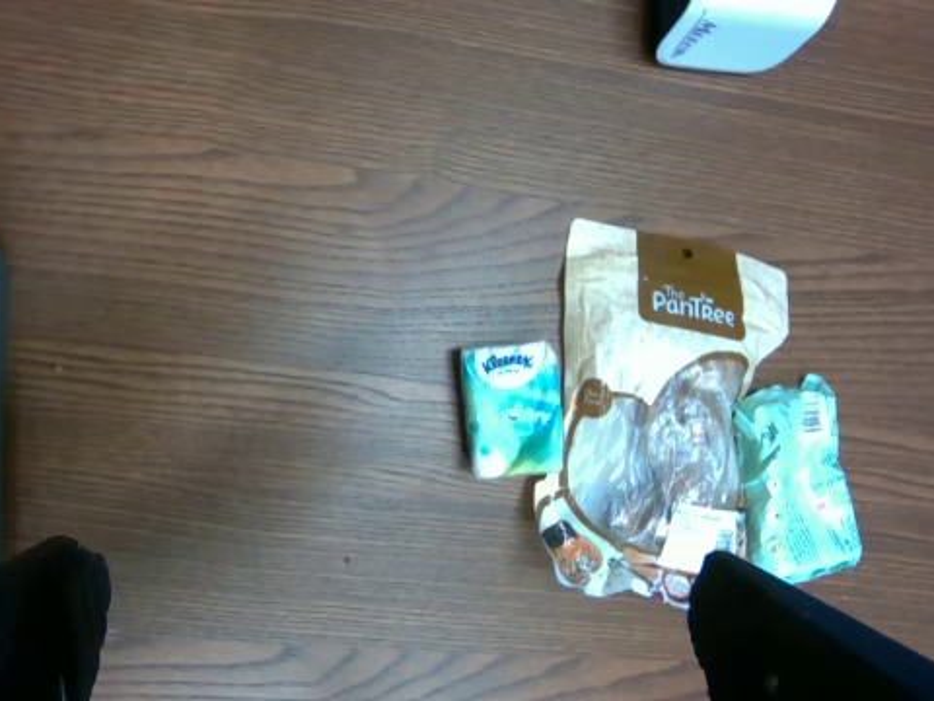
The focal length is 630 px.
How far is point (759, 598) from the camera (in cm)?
7.9
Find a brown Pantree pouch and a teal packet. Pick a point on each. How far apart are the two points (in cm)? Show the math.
Brown Pantree pouch: pixel (676, 304), depth ≈ 38.2 cm
Teal packet: pixel (798, 497), depth ≈ 39.2 cm
Difference across the image ≈ 14.5 cm
Depth difference = 39.2 - 38.2 = 1.0 cm
Total distance = √(difference across the image² + depth difference²) = √(14.5² + 1.0²) = 14.5 cm
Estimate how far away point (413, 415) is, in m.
0.38
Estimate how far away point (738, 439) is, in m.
0.39
